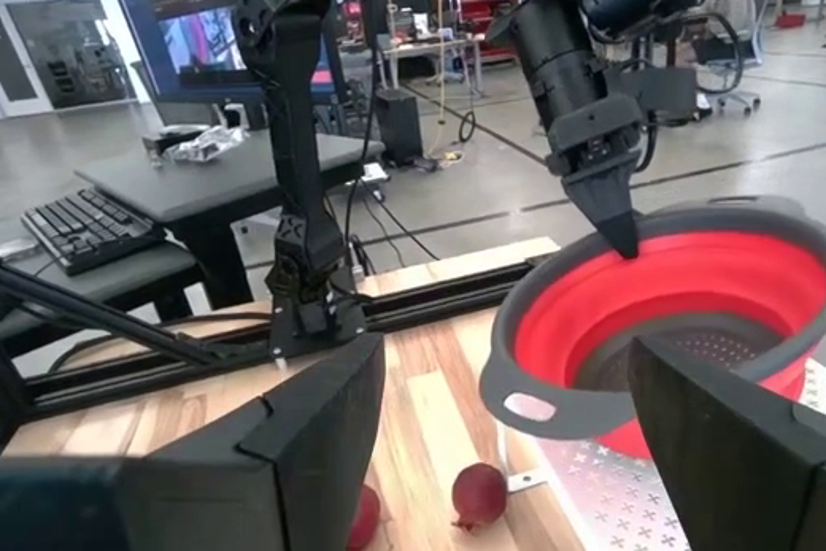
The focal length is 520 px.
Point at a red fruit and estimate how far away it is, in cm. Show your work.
Location: (478, 488)
Edges: (453, 497), (505, 497)
Size in the image = 505 - 453 = 52 px
Real size ≈ 4.3 cm
Depth = focal length * real size / size in the image = 520 * 4.3 / 52 = 43.0 cm
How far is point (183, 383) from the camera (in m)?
0.66
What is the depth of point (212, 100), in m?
1.06
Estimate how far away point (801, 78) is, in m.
5.42
